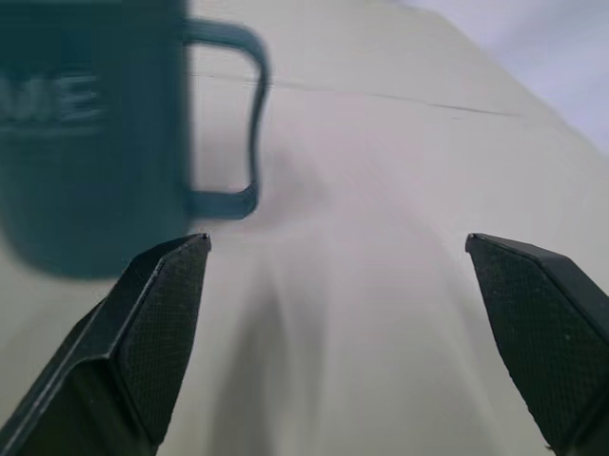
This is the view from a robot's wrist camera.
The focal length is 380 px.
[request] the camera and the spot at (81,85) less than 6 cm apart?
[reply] No
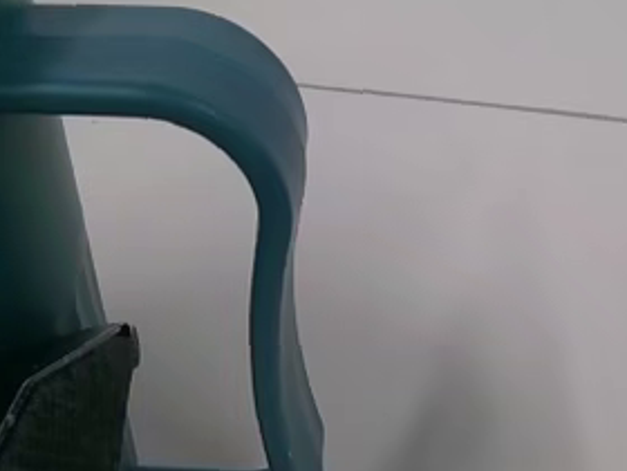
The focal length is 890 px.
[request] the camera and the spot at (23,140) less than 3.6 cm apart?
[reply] No
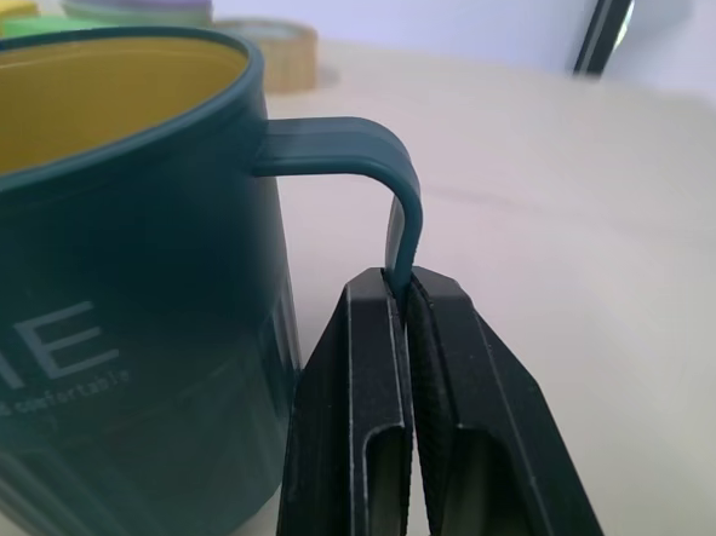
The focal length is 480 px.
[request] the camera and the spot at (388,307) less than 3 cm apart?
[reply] No
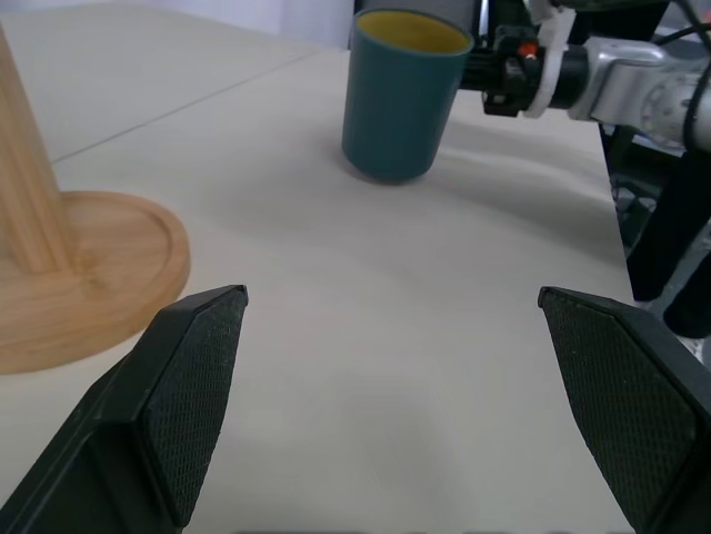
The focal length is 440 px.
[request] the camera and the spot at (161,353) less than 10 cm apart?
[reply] Yes
